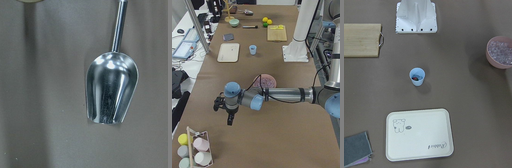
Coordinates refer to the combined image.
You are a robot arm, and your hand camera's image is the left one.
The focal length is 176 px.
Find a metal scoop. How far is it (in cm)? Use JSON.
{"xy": [111, 87], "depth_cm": 34.2}
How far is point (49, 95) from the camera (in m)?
0.371
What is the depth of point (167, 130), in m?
0.368
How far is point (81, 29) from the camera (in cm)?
37.0
